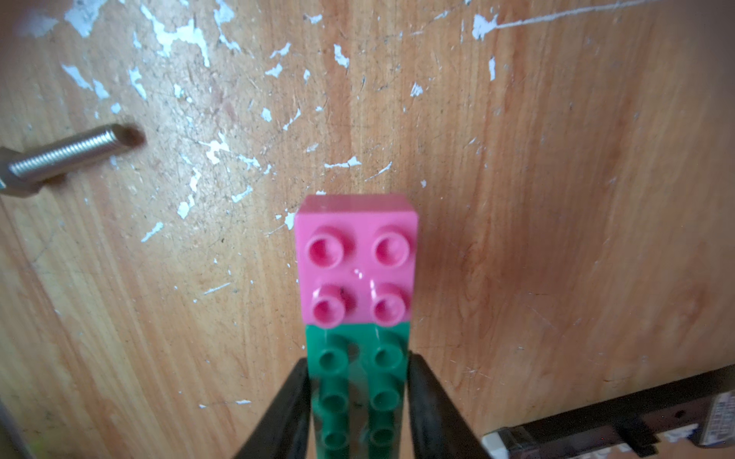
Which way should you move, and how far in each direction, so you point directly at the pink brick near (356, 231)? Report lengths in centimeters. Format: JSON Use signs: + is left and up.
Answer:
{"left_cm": 0.2, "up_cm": 5.6}
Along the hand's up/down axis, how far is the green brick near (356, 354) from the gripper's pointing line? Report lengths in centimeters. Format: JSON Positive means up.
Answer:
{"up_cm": 1.8}
